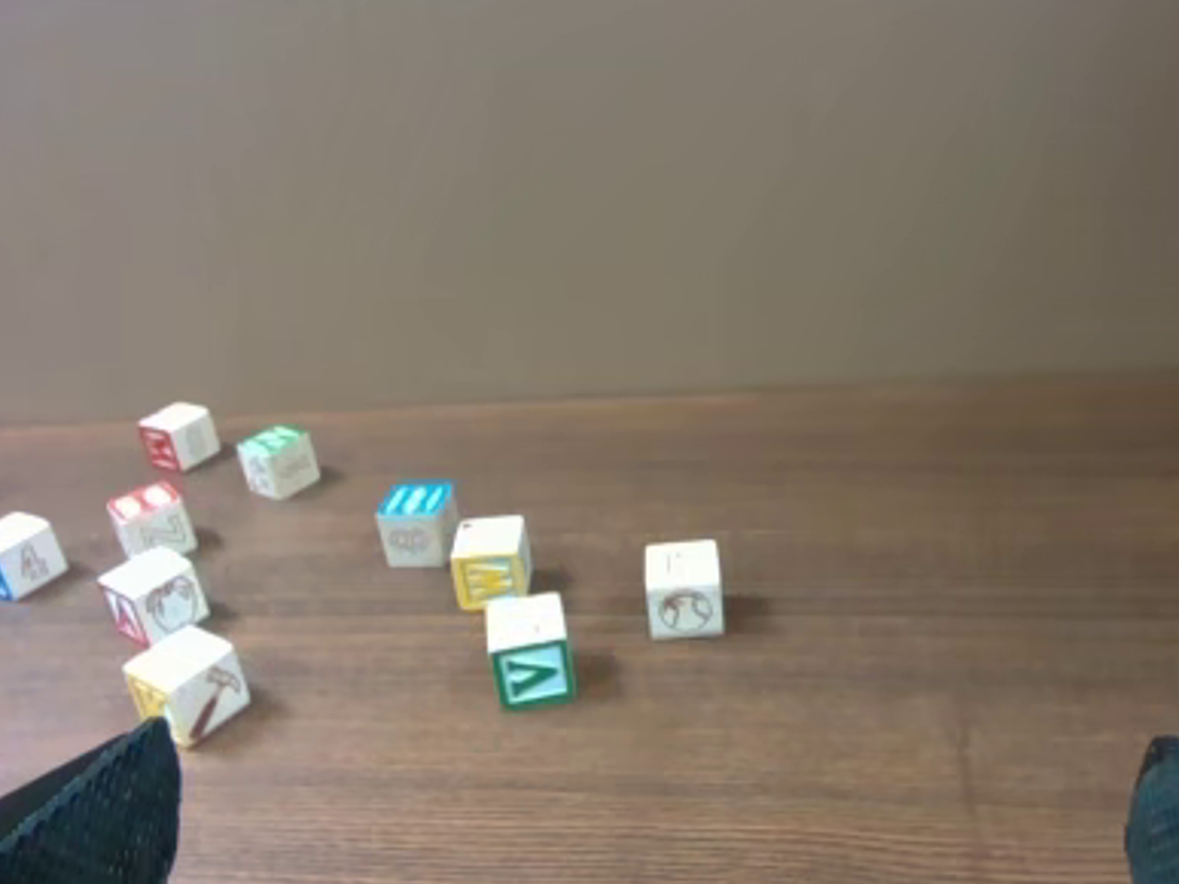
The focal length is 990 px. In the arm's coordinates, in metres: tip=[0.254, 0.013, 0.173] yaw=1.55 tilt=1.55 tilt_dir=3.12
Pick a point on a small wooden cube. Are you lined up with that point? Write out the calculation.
Small wooden cube: pixel (187, 678)
Where the gripper would land if lowered straight down: below the image
Offset right in the image ≈ -0.189 m
Offset up in the image ≈ 0.219 m
Image right, in the arm's axes = (cos(yaw), sin(yaw)) = (cos(1.55), sin(1.55)) = (0.021, 1.000)
Image up, in the arm's axes = (-sin(yaw), cos(yaw)) = (-1.000, 0.021)
Move = offset right * image right + offset up * image up = -0.189 * (0.021, 1.000) + 0.219 * (-1.000, 0.021) = (-0.223, -0.184) m
Target = tip + move = (0.254, 0.013) + (-0.223, -0.184) = (0.031, -0.171) m
Length of the move = sqrt((-0.223)^2 + (-0.184)^2) = 0.289 m
Lined up (within 0.02 m)? 0.289 >= 0.02, so no
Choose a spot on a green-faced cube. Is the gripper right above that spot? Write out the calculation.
Green-faced cube: pixel (531, 663)
Where the gripper would land if lowered straight down: below the image
Offset right in the image ≈ -0.061 m
Offset up in the image ≈ 0.226 m
Image right, in the arm's axes = (cos(yaw), sin(yaw)) = (cos(1.55), sin(1.55)) = (0.021, 1.000)
Image up, in the arm's axes = (-sin(yaw), cos(yaw)) = (-1.000, 0.021)
Move = offset right * image right + offset up * image up = -0.061 * (0.021, 1.000) + 0.226 * (-1.000, 0.021) = (-0.227, -0.056) m
Target = tip + move = (0.254, 0.013) + (-0.227, -0.056) = (0.027, -0.043) m
Length of the move = sqrt((-0.227)^2 + (-0.056)^2) = 0.234 m
Lined up (within 0.02 m)? 0.234 >= 0.02, so no
